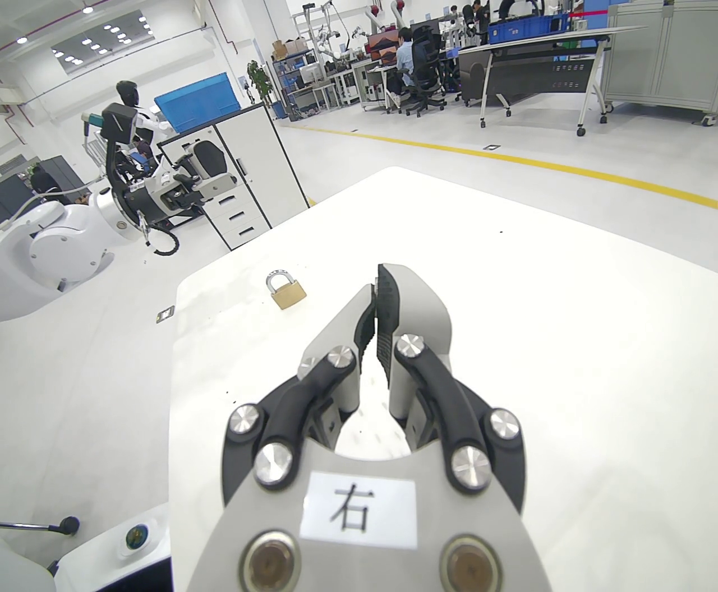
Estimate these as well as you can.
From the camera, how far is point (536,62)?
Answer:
Roughly 2090 mm.
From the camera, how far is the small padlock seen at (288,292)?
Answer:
Roughly 411 mm.
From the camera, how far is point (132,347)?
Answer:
Roughly 1723 mm.
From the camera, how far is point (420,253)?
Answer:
Roughly 409 mm.
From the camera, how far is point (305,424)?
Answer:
Roughly 67 mm.
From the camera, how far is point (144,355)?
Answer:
Roughly 1632 mm.
